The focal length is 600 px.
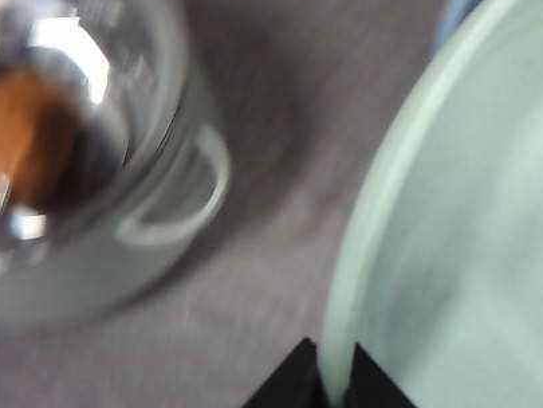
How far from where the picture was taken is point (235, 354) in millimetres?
408

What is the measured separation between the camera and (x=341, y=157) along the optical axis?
45.7 centimetres

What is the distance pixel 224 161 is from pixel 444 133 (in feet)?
0.69

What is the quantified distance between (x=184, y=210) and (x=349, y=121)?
0.17m

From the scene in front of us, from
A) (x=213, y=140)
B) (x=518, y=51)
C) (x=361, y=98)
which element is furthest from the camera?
(x=361, y=98)

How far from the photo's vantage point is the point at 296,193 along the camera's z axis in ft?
1.47

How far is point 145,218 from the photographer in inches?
12.76

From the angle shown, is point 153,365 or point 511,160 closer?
point 511,160

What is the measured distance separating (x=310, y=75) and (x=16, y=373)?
299 mm

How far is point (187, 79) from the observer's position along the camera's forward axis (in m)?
0.34

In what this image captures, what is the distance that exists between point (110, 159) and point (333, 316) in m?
0.36

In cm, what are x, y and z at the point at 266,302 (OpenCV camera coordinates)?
(-0.4, 6.8, 42.0)

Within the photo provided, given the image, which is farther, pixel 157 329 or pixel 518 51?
pixel 157 329

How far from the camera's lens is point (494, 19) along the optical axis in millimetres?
101

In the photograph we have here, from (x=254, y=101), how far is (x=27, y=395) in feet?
0.85

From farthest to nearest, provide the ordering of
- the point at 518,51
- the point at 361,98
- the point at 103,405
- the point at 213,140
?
the point at 361,98 > the point at 103,405 > the point at 213,140 > the point at 518,51

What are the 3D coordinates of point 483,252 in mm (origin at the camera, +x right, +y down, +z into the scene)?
(53, 12, 148)

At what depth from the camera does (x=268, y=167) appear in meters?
0.46

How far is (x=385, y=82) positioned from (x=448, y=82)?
15.45 inches

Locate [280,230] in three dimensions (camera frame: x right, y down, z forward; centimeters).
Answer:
(0.7, 1.9, 44.0)

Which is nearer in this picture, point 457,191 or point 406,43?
point 457,191

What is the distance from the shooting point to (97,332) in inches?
16.56

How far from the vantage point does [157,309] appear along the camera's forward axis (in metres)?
0.42
